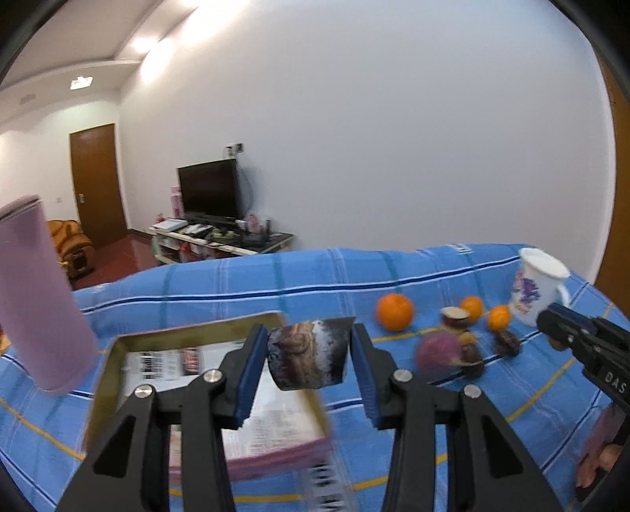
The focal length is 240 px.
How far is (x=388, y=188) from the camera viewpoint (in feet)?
3.89

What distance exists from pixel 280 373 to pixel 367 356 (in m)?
0.04

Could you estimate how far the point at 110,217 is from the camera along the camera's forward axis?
295.3 cm

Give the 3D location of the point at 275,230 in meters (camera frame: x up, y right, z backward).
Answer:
(0.280, -0.234, -1.690)

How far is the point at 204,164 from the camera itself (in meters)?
1.61

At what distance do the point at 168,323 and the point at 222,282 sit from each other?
90 millimetres

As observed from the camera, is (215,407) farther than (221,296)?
No

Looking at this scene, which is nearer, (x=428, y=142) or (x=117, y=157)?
(x=428, y=142)

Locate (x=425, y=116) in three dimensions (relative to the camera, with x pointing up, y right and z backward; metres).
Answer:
(0.762, 0.579, -0.918)

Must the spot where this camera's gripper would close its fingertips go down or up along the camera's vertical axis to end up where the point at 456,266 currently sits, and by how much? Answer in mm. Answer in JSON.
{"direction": "up", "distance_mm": 39}

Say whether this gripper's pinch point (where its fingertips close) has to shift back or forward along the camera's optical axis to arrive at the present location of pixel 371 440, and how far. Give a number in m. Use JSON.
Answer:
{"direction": "forward", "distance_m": 0.025}

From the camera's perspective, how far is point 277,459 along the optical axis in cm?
11.8

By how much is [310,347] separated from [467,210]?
4.107 ft

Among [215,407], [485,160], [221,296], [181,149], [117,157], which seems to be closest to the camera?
[215,407]

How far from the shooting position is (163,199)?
2.38 metres

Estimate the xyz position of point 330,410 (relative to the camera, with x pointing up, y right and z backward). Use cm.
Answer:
(-12.7, 2.0, -19.0)

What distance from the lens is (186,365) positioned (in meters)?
0.23

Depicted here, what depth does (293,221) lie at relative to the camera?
5.195ft

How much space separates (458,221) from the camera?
105.0 centimetres

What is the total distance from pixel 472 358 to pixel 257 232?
145.4 cm

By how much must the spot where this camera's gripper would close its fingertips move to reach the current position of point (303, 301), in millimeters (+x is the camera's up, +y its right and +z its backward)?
(-6, -6, -169)

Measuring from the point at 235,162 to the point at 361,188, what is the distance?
0.88 metres

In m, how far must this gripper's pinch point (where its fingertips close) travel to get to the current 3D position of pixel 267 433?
0.11

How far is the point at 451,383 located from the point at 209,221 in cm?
194.9

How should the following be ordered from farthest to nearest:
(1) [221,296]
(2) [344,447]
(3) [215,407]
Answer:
(1) [221,296] → (2) [344,447] → (3) [215,407]

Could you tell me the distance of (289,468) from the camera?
131 millimetres

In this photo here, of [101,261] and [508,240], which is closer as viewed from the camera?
[508,240]
